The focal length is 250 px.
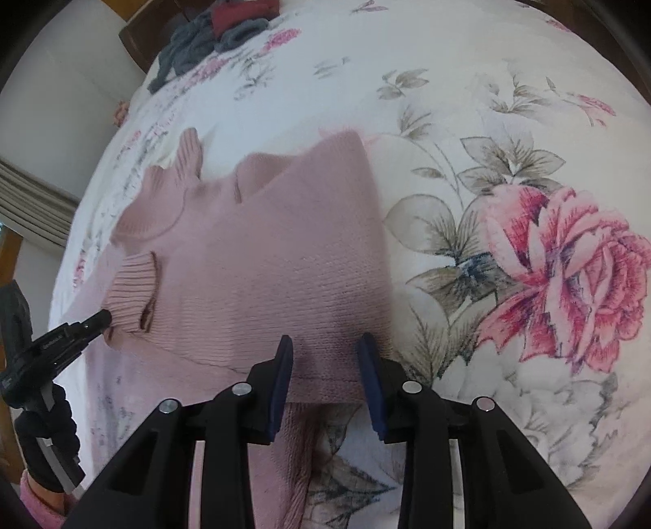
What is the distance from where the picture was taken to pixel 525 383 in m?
0.075

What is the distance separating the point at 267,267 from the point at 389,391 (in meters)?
0.102

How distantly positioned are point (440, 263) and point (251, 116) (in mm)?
266

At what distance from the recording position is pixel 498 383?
0.082 metres

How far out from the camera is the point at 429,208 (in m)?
0.121

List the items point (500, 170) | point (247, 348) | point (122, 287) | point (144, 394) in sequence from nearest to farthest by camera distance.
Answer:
point (500, 170), point (247, 348), point (144, 394), point (122, 287)

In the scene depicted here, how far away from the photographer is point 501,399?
0.078 metres

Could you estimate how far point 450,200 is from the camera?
0.116m

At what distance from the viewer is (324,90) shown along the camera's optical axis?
0.187 meters

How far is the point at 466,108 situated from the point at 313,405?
21.0 cm

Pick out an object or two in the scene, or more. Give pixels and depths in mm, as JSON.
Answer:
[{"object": "floral bedspread", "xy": [508, 134], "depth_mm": 106}]

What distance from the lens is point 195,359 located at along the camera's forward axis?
162mm

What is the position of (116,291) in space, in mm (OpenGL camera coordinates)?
(-234, -17, -206)

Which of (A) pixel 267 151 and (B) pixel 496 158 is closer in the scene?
(B) pixel 496 158

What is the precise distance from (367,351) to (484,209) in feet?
0.300

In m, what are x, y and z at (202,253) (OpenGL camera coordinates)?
(-0.102, 0.019, -0.189)

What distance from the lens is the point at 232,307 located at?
158mm

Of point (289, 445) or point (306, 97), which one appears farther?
point (306, 97)
